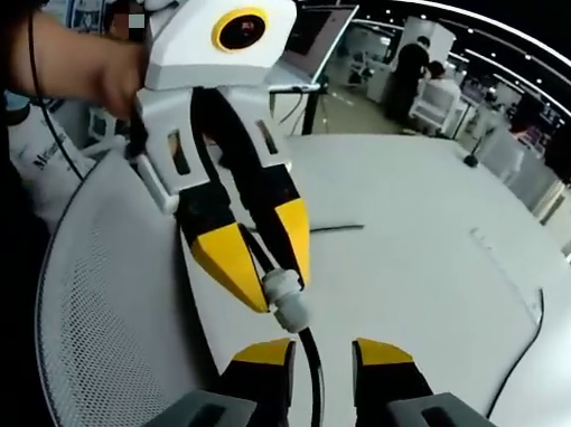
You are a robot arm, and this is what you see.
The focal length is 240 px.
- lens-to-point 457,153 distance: 79.6 centimeters.
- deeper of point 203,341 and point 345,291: Point 345,291.
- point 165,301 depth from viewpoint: 26.5 centimeters.
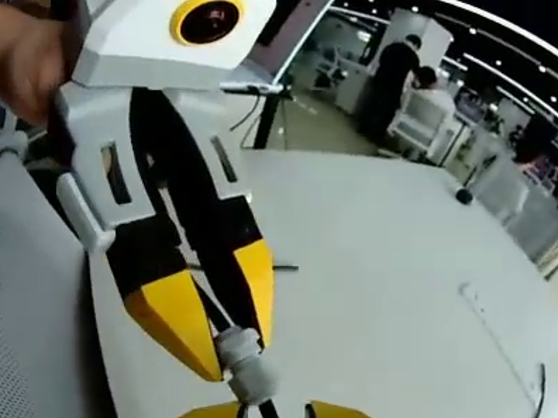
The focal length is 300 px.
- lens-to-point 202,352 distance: 9.6 centimeters.
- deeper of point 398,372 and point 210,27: Point 398,372.
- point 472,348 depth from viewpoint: 37.0 centimeters.
